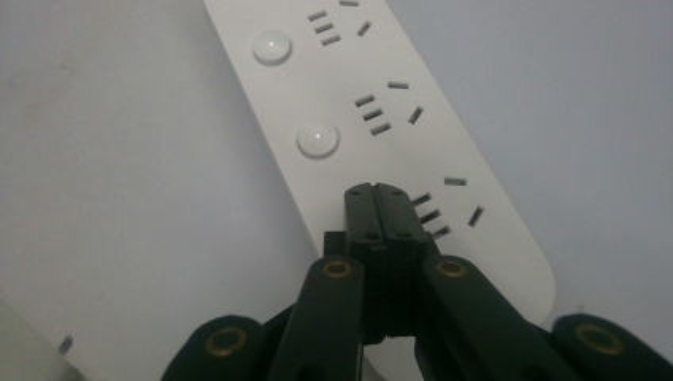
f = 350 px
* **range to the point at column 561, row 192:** 154 mm
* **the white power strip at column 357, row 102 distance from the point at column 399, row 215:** 60 mm
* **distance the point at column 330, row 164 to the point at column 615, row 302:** 132 mm
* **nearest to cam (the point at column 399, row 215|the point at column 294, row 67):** The point at column 399, row 215
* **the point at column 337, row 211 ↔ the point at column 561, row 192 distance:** 109 mm
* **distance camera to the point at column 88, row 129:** 155 mm
